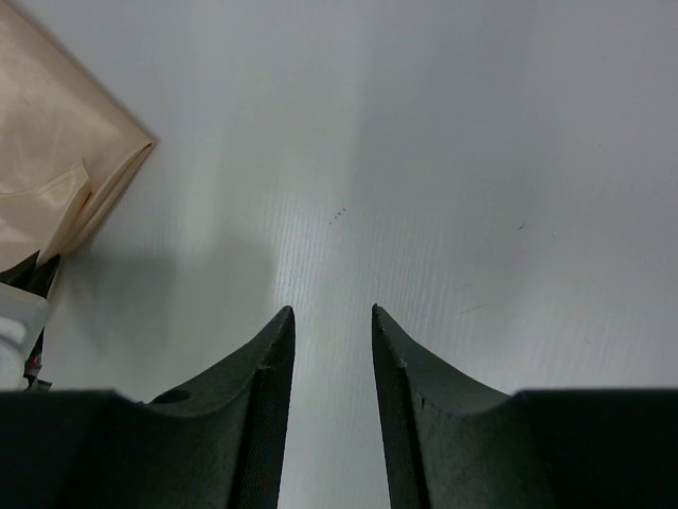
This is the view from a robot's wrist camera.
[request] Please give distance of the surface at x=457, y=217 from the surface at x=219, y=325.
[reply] 6.9 inches
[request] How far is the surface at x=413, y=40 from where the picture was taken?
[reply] 9.1 inches
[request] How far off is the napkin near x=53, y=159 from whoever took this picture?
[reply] 12.2 inches
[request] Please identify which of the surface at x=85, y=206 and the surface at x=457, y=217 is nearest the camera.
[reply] the surface at x=457, y=217
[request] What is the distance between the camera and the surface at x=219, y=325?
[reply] 11.4 inches
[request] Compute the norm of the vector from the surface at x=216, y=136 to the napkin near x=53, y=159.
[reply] 5.5 inches
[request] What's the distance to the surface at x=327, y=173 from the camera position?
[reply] 10.0 inches
